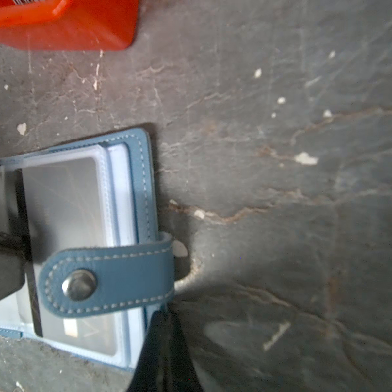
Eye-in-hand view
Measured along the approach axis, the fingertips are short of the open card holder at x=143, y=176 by 0.020 m.
